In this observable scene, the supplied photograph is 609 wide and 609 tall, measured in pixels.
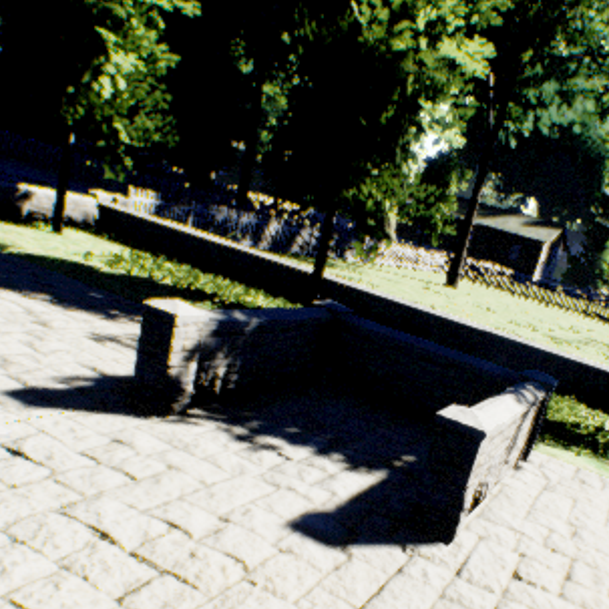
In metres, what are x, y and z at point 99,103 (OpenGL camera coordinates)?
(-4.10, 4.02, -15.60)

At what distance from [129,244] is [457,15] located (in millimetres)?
10203

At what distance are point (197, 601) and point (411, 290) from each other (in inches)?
916

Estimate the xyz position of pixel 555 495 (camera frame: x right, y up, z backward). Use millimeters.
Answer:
(2853, -2159, -6712)

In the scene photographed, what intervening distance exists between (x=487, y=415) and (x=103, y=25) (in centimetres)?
1253

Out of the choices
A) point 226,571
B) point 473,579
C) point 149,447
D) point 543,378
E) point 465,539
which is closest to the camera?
point 226,571

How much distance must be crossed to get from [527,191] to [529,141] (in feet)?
22.6

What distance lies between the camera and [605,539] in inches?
227

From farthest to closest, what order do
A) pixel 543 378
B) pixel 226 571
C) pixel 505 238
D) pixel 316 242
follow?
pixel 505 238
pixel 316 242
pixel 543 378
pixel 226 571

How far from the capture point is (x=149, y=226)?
59.5ft

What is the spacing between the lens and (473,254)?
6457 centimetres

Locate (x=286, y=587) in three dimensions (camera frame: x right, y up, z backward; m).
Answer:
(-0.12, -1.86, -4.05)

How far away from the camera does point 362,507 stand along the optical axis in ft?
17.9

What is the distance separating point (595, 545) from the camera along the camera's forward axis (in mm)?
5576

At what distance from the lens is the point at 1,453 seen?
5222 millimetres

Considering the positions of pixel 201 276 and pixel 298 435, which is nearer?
pixel 298 435

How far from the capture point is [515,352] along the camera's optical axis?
1311cm

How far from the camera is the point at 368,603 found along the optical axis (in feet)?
13.1

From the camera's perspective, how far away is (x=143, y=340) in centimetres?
665

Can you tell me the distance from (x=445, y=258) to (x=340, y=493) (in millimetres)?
38961

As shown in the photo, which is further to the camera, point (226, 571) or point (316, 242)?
point (316, 242)

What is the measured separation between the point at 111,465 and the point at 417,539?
254cm
